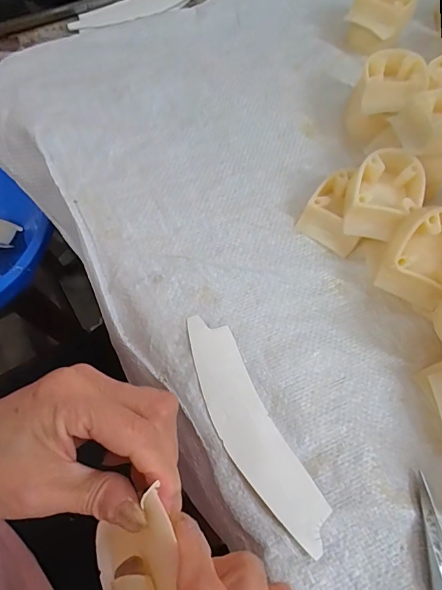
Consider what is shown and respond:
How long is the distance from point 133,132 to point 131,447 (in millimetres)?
270

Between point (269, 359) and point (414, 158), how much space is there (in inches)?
6.72

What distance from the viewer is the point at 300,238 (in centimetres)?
30.1

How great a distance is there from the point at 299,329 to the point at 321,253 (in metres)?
0.063

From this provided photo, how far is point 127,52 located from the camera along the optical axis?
0.376 metres

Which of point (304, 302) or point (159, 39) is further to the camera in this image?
point (159, 39)

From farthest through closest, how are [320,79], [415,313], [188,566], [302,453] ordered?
[320,79]
[415,313]
[302,453]
[188,566]

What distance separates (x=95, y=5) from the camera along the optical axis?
40.9 centimetres

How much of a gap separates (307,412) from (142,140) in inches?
9.97

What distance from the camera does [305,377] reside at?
0.837ft

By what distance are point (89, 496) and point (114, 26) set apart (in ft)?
1.356

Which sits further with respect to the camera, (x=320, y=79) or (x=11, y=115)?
(x=320, y=79)

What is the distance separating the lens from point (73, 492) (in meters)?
0.160

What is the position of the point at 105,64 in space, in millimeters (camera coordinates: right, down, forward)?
(-103, -202, 364)

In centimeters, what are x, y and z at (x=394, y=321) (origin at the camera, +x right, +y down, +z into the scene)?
(12.2, 2.0, 27.7)

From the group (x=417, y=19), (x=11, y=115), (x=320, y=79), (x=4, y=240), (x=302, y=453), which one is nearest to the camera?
(x=302, y=453)

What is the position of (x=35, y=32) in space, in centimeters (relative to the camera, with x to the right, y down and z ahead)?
(-17.7, -24.5, 38.9)

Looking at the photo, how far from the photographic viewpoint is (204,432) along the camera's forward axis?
23.9 centimetres

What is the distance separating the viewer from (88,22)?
1.307ft

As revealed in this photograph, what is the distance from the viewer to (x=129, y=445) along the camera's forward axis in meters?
0.162

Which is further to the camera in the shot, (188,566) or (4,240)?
(4,240)

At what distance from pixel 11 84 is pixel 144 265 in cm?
21.4

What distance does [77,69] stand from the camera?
1.178 ft
